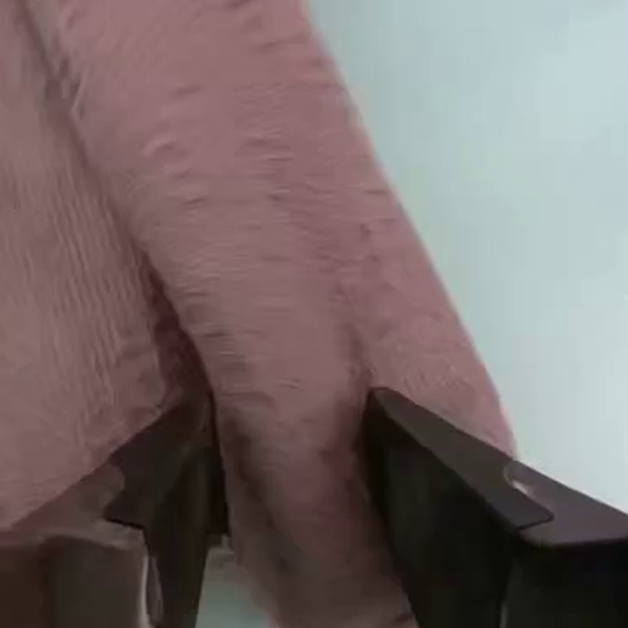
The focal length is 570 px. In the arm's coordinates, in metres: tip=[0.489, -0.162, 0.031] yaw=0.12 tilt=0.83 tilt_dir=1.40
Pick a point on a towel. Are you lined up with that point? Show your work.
Towel: pixel (285, 435)
Going straight down, the gripper lands at: (290, 418)
Gap right in the picture ≈ 0.000 m
Gap up in the picture ≈ -0.003 m
Picture right, in the arm's axes = (cos(yaw), sin(yaw)) = (cos(0.12), sin(0.12)) = (0.993, 0.120)
Picture up, in the arm's axes = (-sin(yaw), cos(yaw)) = (-0.120, 0.993)
Move = gap right · picture right + gap up · picture up = 0.000 · (0.993, 0.120) + (-0.003) · (-0.120, 0.993) = (0.000, -0.003) m
New position = tip + move = (0.489, -0.162) + (0.000, -0.003) = (0.489, -0.165) m
Distance to move = √(0.000² + (-0.003)²) = 0.003 m
Lined up (within 0.02 m)? 0.003 < 0.02, so yes
